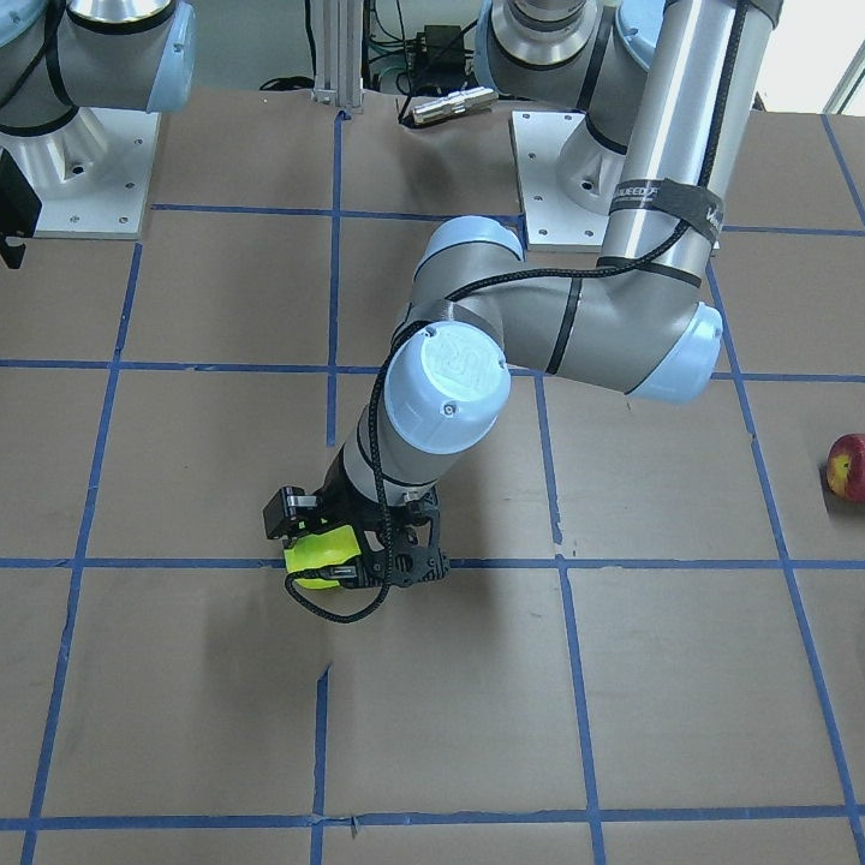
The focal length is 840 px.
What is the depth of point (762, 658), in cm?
82.7
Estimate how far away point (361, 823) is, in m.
0.734
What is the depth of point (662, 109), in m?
0.573
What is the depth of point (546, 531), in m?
0.880
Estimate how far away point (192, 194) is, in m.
1.098
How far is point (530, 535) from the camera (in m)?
0.878
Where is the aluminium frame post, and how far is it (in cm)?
(336, 24), 109.0 cm
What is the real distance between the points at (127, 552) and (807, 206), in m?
0.987
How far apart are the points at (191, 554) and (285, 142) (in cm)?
60.9
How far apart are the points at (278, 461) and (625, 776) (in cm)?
46.4
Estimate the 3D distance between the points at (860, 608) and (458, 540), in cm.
41.8
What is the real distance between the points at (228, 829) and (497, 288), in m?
0.514
